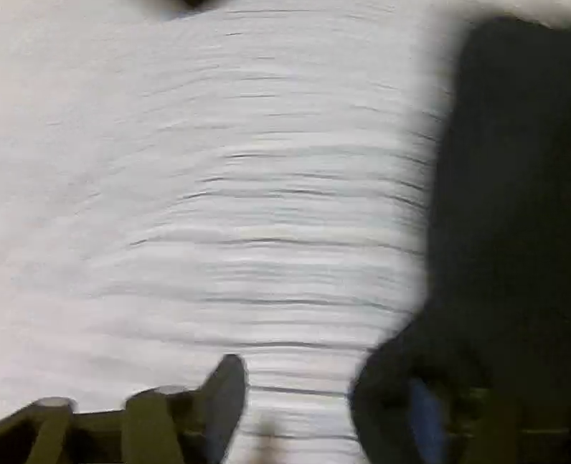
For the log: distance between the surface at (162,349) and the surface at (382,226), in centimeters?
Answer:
About 11.0 cm apart.
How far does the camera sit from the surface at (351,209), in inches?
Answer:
That's 9.7 in.
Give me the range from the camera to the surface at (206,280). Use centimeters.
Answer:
Roughly 22.2 cm.
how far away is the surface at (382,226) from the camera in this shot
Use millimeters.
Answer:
238 mm or so.
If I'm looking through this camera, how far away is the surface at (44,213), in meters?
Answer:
It's about 0.253 m away.
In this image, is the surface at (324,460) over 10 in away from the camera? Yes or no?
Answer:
No
